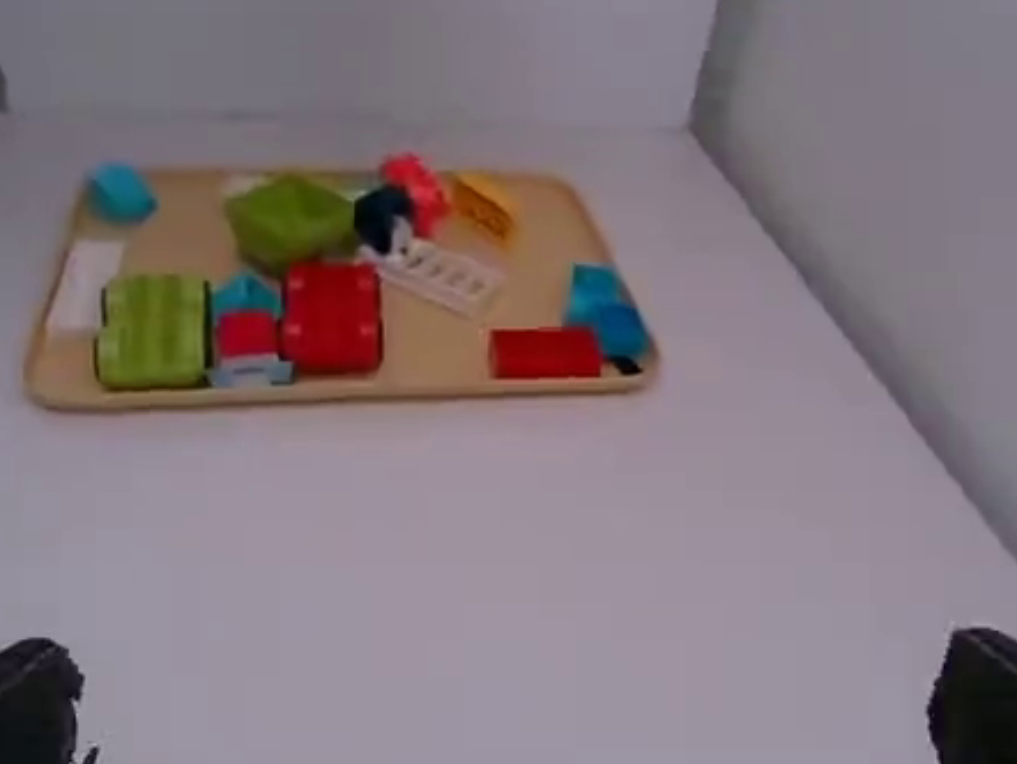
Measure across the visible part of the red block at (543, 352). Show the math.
Physical size ≈ 6.7 cm
Endpoints: (490, 355), (599, 350)
Apparent size = √((599 - 490)² + (355 - 350)²) = 109 px
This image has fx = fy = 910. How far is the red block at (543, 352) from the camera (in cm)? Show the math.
Depth = focal length · physical size / apparent size = 910 · 6.7 / 109 = 55.9 cm
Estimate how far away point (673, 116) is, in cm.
88.9
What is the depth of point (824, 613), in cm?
44.5
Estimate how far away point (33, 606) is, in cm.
39.3
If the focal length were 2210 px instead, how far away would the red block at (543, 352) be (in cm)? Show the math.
Depth = focal length · physical size / apparent size = 2210 · 6.7 / 109 = 135.8 cm
